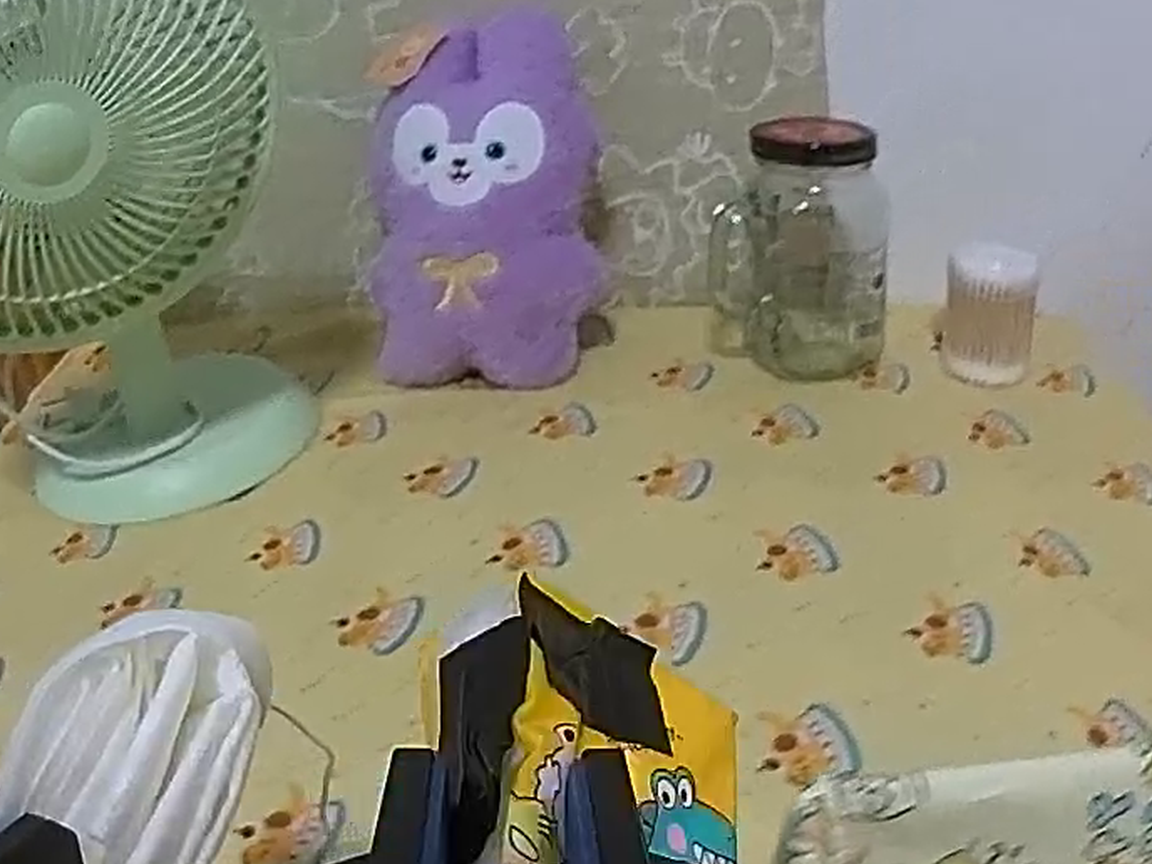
Does a 200 mm opening suffice to grasp the purple plush toy across its width? Return a boolean.
Answer:
True
Kindly provide the distance between the purple plush toy near (488, 270) and the green desk fan near (41, 89).
Answer:
approx 272 mm
how far away is the purple plush toy from the camera in this shot
Answer:
Somewhere near 561 mm.
Range to the green desk fan?
Answer:
Maybe 358 mm.
